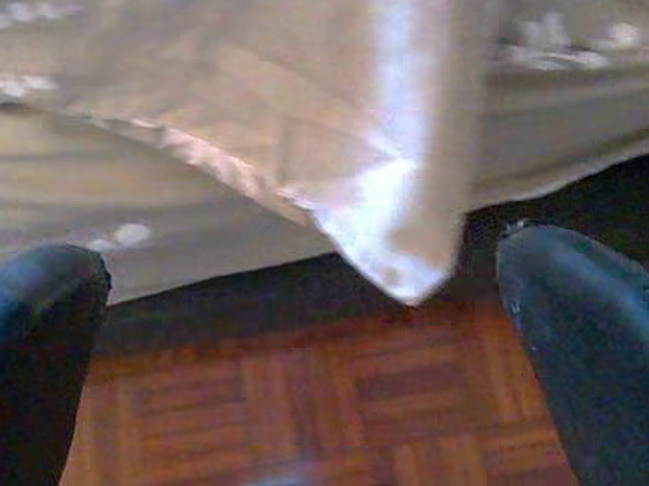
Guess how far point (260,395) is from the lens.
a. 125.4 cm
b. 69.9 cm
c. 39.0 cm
b
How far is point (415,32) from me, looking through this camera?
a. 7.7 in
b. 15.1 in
a
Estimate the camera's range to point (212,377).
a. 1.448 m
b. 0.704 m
b
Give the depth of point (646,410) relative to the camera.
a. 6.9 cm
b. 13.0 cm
a
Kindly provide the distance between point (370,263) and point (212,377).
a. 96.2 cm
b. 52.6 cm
b
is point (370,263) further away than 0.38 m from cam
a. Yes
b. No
b
